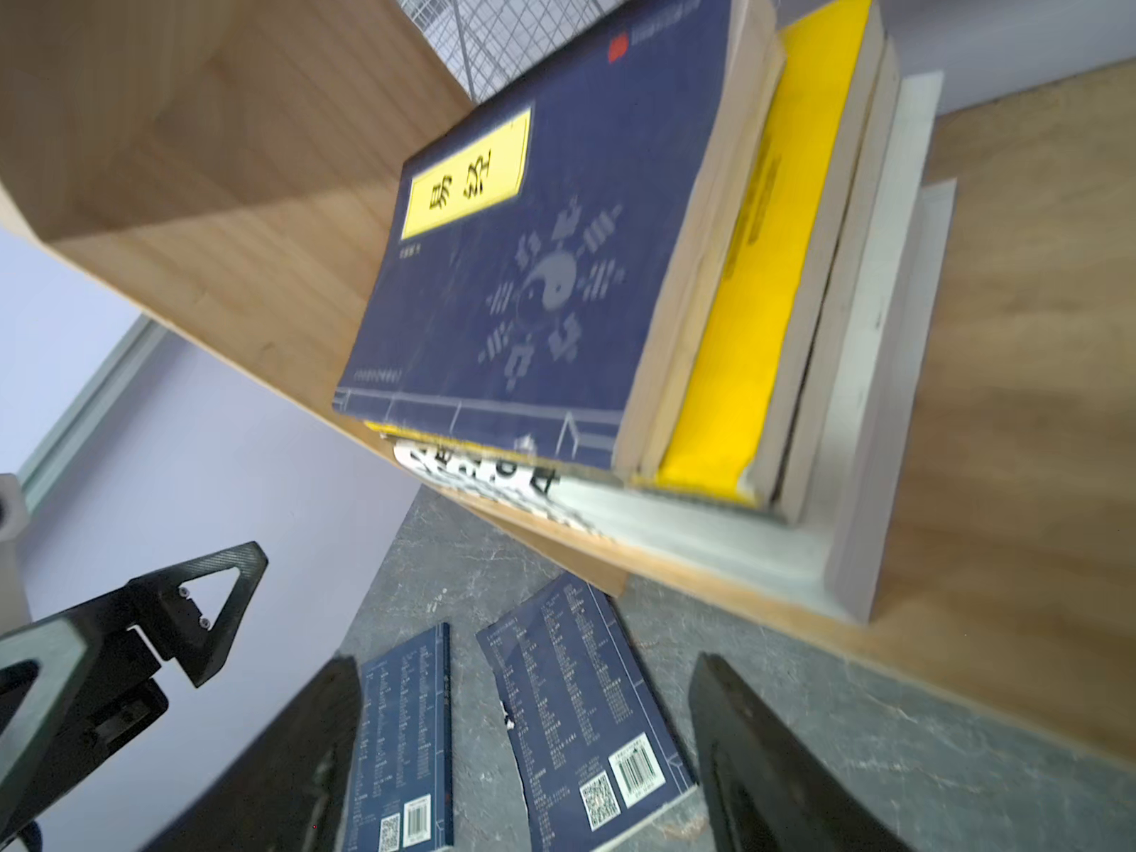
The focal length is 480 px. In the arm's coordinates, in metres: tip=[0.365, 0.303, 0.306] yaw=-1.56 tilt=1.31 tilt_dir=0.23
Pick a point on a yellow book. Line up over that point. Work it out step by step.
Yellow book: at (725, 451)
Where the gripper would land: (694, 750)
Error right in the picture ≈ 0.049 m
Error up in the picture ≈ 0.040 m
Picture right, in the arm's axes = (cos(yaw), sin(yaw)) = (cos(-1.56), sin(-1.56)) = (0.011, -1.000)
Picture up, in the arm's axes = (-sin(yaw), cos(yaw)) = (1.000, 0.011)
Move = error right × picture right + error up × picture up = 0.049 × (0.011, -1.000) + 0.040 × (1.000, 0.011) = (0.041, -0.049) m
New position = tip + move = (0.365, 0.303) + (0.041, -0.049) = (0.406, 0.254) m
Distance to move = √(0.041² + (-0.049)²) = 0.064 m
Already lined up (within 0.02 m)? 0.064 ≥ 0.02, so no
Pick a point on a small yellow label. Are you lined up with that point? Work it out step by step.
Small yellow label: at (475, 179)
Where the gripper would land: (694, 750)
Error right in the picture ≈ 0.001 m
Error up in the picture ≈ 0.178 m
Picture right, in the arm's axes = (cos(yaw), sin(yaw)) = (cos(-1.56), sin(-1.56)) = (0.011, -1.000)
Picture up, in the arm's axes = (-sin(yaw), cos(yaw)) = (1.000, 0.011)
Move = error right × picture right + error up × picture up = 0.001 × (0.011, -1.000) + 0.178 × (1.000, 0.011) = (0.178, 0.001) m
New position = tip + move = (0.365, 0.303) + (0.178, 0.001) = (0.543, 0.304) m
Distance to move = √(0.178² + 0.001²) = 0.178 m
Lined up (within 0.02 m)? 0.178 ≥ 0.02, so no
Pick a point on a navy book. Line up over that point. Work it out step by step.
Navy book: at (603, 767)
Where the gripper would land: (694, 750)
Error right in the picture ≈ -0.158 m
Error up in the picture ≈ 0.037 m, after correcting for the viewing angle (in raw pixels, the point is below the landing spot)
Picture right, in the arm's axes = (cos(yaw), sin(yaw)) = (cos(-1.56), sin(-1.56)) = (0.011, -1.000)
Picture up, in the arm's axes = (-sin(yaw), cos(yaw)) = (1.000, 0.011)
Move = error right × picture right + error up × picture up = -0.158 × (0.011, -1.000) + 0.037 × (1.000, 0.011) = (0.035, 0.158) m
New position = tip + move = (0.365, 0.303) + (0.035, 0.158) = (0.400, 0.461) m
Distance to move = √(0.035² + 0.158²) = 0.162 m
Already lined up (within 0.02 m)? 0.162 ≥ 0.02, so no
